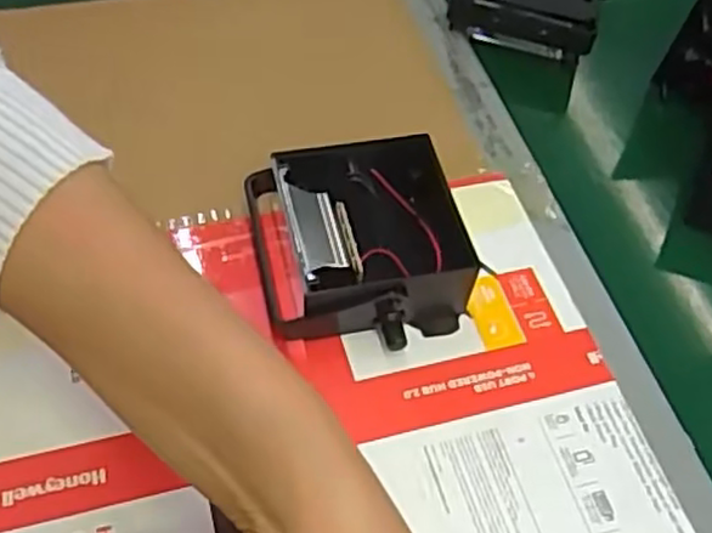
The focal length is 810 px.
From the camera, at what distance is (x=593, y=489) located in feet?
1.139

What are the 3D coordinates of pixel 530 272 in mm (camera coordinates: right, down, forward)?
(89, 3, 414)

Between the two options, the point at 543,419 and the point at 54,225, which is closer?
the point at 54,225

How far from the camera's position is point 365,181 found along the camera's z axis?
0.404 m

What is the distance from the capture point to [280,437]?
0.241 metres

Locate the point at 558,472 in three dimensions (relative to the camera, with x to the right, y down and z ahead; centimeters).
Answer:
(8.7, 8.9, 35.0)

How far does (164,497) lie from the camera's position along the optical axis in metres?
0.331

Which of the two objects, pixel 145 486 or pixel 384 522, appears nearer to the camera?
pixel 384 522

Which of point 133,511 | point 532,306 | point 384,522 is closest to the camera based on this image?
point 384,522

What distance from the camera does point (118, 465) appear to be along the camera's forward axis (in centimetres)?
33.8

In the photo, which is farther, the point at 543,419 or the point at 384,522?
the point at 543,419

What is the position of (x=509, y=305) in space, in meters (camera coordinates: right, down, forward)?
(0.076, 0.019, 0.401)

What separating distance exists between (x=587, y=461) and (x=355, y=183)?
169 mm

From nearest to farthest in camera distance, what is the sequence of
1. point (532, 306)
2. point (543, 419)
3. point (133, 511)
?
point (133, 511), point (543, 419), point (532, 306)

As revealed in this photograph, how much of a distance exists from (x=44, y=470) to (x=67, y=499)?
17mm

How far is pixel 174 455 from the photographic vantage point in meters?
0.261

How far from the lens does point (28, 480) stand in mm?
331

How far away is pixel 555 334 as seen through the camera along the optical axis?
39.3 cm

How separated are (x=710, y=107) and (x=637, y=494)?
0.894 feet

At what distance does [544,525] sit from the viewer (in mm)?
336

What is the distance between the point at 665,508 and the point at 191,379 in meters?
0.215

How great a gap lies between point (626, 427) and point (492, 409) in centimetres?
6.1

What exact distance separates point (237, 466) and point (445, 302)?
0.169 metres
